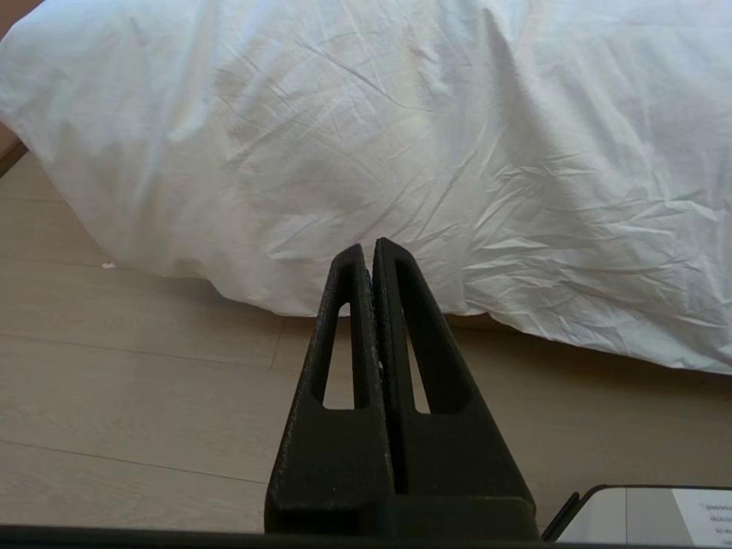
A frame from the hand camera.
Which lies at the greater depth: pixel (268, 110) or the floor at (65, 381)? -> the floor at (65, 381)
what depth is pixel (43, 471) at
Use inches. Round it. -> 29 in
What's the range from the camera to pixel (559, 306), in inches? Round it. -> 25 in
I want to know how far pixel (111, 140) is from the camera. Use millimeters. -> 597 mm
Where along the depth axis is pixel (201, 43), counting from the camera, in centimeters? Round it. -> 54 cm
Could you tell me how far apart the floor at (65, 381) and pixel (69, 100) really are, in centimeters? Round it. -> 51 cm
